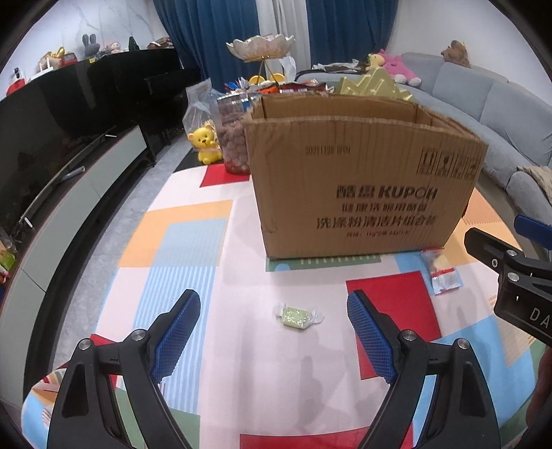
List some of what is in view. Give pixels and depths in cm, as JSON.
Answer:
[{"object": "patchwork mat", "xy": [179, 242], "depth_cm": 28.3}, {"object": "green candy", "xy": [297, 316], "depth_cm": 18.6}, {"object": "cardboard box", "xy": [362, 180], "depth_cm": 15.6}]

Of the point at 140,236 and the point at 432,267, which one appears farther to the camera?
the point at 140,236

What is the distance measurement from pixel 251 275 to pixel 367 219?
0.449ft

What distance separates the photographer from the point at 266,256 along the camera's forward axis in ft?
0.82

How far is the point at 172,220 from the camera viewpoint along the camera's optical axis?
12.57 inches

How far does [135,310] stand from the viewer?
21.1 centimetres

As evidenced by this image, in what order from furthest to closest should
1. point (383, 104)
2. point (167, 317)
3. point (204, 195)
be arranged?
point (204, 195) → point (383, 104) → point (167, 317)

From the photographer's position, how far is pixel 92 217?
888 mm

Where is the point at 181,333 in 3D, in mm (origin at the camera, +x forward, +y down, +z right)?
(82, 45, -42)

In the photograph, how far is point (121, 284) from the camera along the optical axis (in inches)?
9.45

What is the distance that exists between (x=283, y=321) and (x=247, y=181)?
257 millimetres

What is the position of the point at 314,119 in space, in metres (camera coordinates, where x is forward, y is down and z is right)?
(0.125, -0.077, 0.028)

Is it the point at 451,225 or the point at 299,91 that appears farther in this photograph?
the point at 299,91

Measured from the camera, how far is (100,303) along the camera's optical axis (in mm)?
677

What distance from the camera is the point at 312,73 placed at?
1.57 metres

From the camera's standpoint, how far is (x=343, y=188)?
163 millimetres

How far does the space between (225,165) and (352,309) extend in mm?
364

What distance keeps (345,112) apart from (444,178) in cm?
15.9
